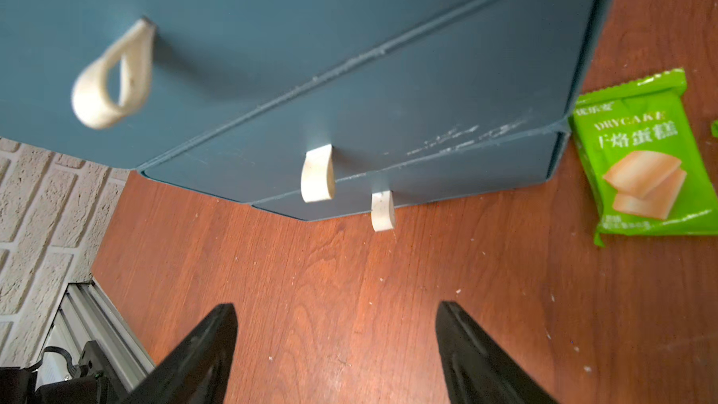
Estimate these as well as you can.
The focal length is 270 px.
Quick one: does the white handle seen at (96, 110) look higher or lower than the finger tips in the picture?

Higher

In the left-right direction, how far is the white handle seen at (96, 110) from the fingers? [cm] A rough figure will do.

Left by 5 centimeters

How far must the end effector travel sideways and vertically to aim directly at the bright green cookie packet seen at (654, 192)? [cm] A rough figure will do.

Right by 15 centimeters, up by 2 centimeters

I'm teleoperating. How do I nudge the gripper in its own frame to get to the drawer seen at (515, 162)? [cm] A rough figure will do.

Right by 9 centimeters, up by 3 centimeters, forward by 6 centimeters

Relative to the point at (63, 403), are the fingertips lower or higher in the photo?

Higher

